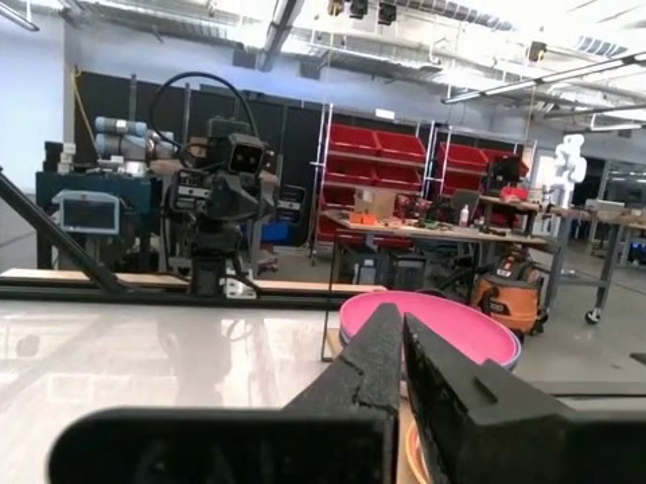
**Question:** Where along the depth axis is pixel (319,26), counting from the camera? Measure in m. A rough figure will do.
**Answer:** Depth: 4.36 metres.

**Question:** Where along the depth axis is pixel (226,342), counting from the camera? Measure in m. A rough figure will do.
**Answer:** Depth: 0.61 metres.

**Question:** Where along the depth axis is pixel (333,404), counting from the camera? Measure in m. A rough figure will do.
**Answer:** Depth: 0.06 metres.

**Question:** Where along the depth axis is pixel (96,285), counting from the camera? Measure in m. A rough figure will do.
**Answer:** Depth: 0.73 metres.

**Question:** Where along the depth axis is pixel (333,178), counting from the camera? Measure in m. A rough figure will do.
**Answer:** Depth: 4.21 metres.

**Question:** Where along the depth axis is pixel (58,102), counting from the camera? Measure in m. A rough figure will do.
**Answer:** Depth: 4.39 metres.

